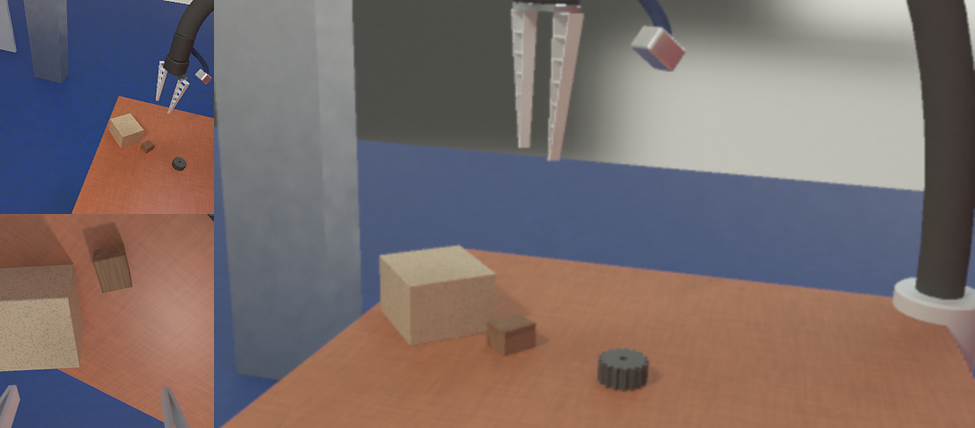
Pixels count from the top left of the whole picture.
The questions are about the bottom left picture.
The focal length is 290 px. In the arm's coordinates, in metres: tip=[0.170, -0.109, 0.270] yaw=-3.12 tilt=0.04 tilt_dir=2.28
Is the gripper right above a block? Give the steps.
Block: pixel (112, 268)
Spot straight below the gripper: (97, 235)
Gap right in the picture ≈ 0.013 m
Gap up in the picture ≈ -0.021 m
Picture right, in the arm's axes = (cos(yaw), sin(yaw)) = (cos(-3.12), sin(-3.12)) = (-1.000, -0.022)
Picture up, in the arm's axes = (-sin(yaw), cos(yaw)) = (0.022, -1.000)
Move = gap right × picture right + gap up × picture up = 0.013 × (-1.000, -0.022) + (-0.021) × (0.022, -1.000) = (-0.013, 0.021) m
Goal = tip + move = (0.170, -0.109) + (-0.013, 0.021) = (0.157, -0.088) m
Distance to move = √((-0.013)² + 0.021²) = 0.025 m
Lined up (within 0.02 m)? 0.025 ≥ 0.02, so no
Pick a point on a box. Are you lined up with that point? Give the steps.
Box: pixel (24, 317)
Spot straight below the gripper: (97, 235)
Gap right in the picture ≈ -0.061 m
Gap up in the picture ≈ -0.049 m
Picture right, in the arm's axes = (cos(yaw), sin(yaw)) = (cos(-3.12), sin(-3.12)) = (-1.000, -0.022)
Picture up, in the arm's axes = (-sin(yaw), cos(yaw)) = (0.022, -1.000)
Move = gap right × picture right + gap up × picture up = -0.061 × (-1.000, -0.022) + (-0.049) × (0.022, -1.000) = (0.060, 0.050) m
Goal = tip + move = (0.170, -0.109) + (0.060, 0.050) = (0.230, -0.059) m
Distance to move = √(0.060² + 0.050²) = 0.078 m
Lined up (within 0.02 m)? 0.078 ≥ 0.02, so no
